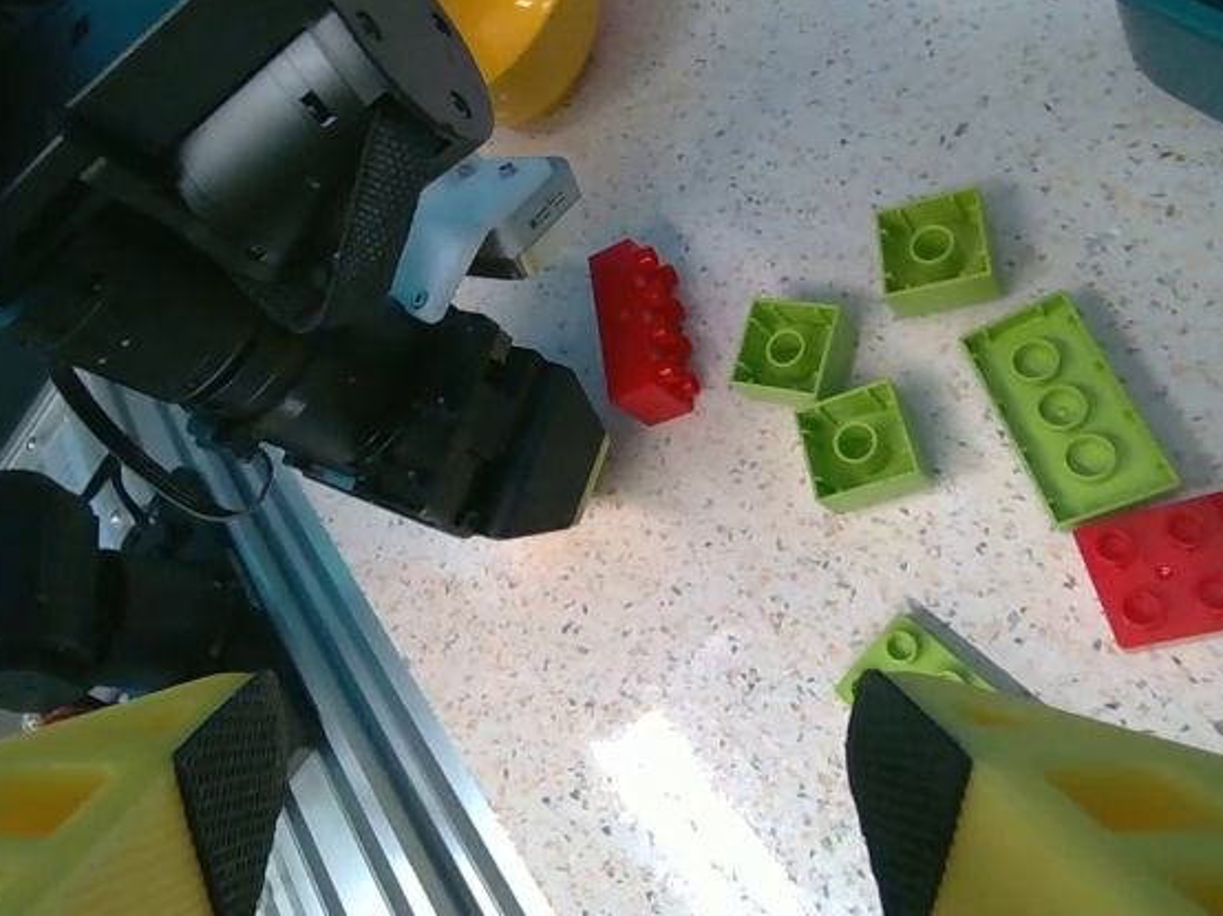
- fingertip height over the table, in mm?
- approximately 197 mm
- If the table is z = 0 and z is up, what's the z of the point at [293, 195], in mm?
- approximately 191 mm
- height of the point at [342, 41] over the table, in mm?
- approximately 204 mm
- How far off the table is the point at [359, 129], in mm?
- approximately 192 mm
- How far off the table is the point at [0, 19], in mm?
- approximately 231 mm
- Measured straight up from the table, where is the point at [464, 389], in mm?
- approximately 104 mm
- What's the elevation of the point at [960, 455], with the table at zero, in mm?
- approximately 0 mm
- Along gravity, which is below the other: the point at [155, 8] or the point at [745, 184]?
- the point at [745, 184]
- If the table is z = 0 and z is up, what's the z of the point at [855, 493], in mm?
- approximately 22 mm
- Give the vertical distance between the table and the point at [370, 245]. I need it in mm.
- approximately 173 mm
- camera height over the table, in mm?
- approximately 280 mm
